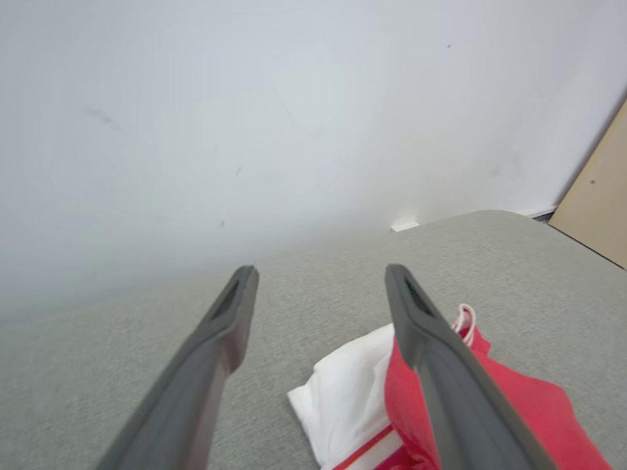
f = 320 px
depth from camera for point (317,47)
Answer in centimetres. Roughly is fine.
About 40 centimetres.
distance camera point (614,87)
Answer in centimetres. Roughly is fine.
About 83 centimetres.
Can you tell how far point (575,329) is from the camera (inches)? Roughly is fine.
About 13 inches.
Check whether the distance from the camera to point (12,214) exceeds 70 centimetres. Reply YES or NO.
NO.
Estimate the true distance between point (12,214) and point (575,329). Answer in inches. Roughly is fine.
About 24 inches.
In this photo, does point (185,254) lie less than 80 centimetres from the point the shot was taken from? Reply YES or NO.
YES.
